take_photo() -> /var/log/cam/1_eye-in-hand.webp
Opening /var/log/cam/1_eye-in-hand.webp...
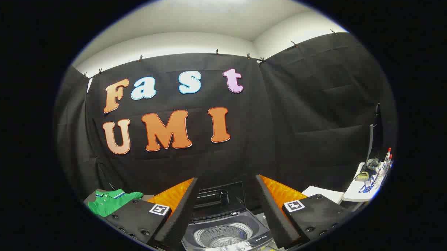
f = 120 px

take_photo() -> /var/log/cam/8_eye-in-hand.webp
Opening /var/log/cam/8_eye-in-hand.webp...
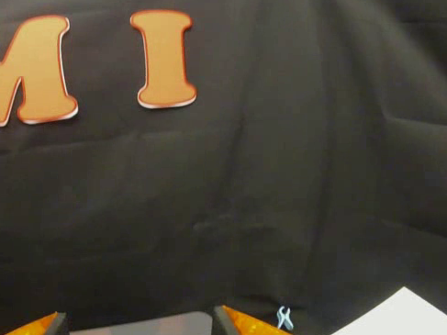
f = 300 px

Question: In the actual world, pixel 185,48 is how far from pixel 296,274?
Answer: 953 mm.

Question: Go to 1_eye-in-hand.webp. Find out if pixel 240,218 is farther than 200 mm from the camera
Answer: Yes.

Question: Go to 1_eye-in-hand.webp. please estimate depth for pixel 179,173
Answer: 823 mm.

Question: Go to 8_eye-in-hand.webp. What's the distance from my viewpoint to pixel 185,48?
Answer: 745 mm.

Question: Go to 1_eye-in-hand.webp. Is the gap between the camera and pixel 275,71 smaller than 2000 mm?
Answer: Yes.

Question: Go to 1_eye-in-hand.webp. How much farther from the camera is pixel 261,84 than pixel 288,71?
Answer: 244 mm.

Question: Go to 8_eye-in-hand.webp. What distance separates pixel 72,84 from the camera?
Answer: 646 mm.

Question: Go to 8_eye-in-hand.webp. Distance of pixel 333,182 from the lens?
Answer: 965 mm.

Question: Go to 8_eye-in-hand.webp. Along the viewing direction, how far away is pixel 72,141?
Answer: 681 mm.

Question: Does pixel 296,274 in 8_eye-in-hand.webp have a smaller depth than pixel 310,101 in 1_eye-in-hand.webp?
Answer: No.

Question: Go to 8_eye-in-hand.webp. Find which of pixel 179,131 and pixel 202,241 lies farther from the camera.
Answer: Pixel 202,241.

